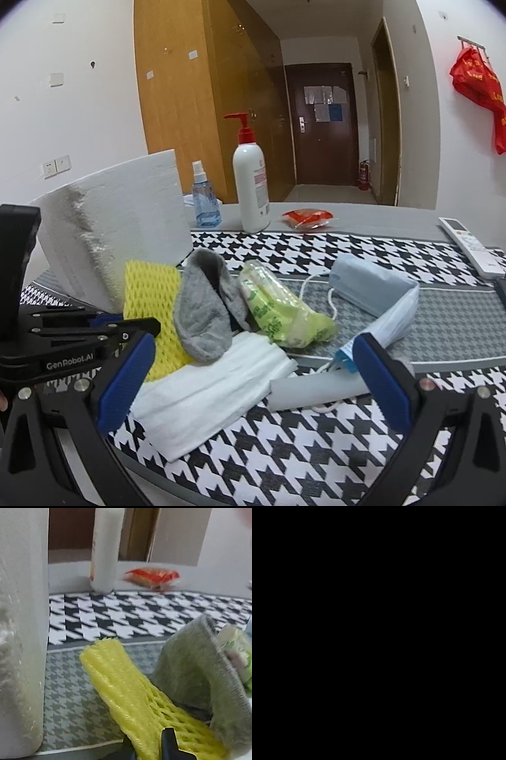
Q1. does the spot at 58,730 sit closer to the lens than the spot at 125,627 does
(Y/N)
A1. Y

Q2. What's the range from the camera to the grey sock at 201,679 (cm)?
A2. 11.9 cm

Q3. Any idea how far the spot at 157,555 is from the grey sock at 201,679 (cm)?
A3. 194.2 cm

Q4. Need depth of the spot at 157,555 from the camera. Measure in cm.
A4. 190.3 cm

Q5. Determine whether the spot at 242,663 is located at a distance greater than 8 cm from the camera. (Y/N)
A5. Y

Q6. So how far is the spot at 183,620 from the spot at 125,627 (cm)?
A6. 8.0 cm

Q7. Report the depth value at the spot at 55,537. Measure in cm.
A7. 333.5 cm

